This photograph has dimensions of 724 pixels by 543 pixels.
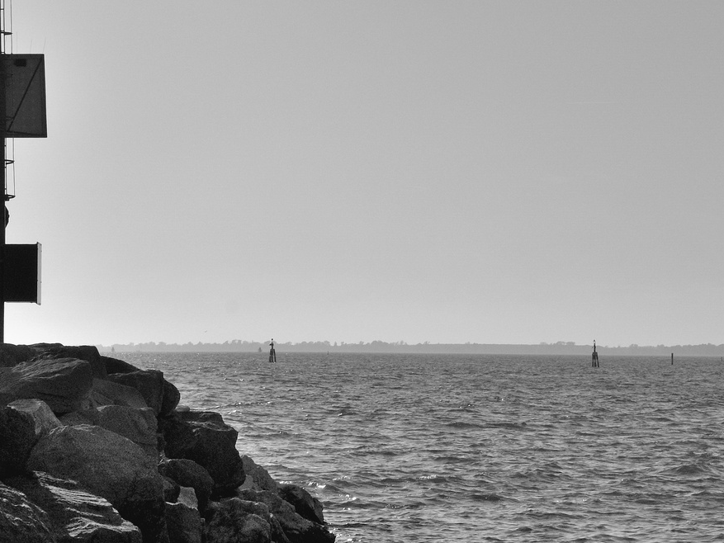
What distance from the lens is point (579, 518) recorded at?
64.3 feet

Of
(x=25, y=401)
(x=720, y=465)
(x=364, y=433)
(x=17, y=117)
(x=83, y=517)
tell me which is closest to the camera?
(x=83, y=517)

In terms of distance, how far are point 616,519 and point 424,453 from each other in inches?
395

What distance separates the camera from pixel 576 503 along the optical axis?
2129 centimetres

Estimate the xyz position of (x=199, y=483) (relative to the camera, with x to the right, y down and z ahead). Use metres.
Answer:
(-1.84, 2.41, 13.81)

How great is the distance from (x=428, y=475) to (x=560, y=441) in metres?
10.3

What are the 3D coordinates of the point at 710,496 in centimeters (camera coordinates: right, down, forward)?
(630, 407, 2256)

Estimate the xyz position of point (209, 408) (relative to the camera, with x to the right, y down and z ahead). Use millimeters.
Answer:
(-5804, 5186, 46229)

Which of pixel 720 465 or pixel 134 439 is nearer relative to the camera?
pixel 134 439

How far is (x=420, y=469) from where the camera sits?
2594cm

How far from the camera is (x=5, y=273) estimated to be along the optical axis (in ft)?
53.6

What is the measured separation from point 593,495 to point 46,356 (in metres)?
11.7

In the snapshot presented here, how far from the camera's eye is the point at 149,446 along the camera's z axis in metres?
13.5

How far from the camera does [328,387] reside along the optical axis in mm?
72502

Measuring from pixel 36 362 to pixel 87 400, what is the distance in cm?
79

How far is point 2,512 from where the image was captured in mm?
8439

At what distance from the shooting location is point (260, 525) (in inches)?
561

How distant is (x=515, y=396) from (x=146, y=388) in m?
49.2

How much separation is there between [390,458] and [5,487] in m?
19.5

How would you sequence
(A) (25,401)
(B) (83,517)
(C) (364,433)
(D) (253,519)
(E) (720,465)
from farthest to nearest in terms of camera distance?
(C) (364,433)
(E) (720,465)
(D) (253,519)
(A) (25,401)
(B) (83,517)

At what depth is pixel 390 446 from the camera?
31.0 meters

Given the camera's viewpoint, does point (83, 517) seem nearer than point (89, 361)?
Yes

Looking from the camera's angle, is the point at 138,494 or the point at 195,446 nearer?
the point at 138,494
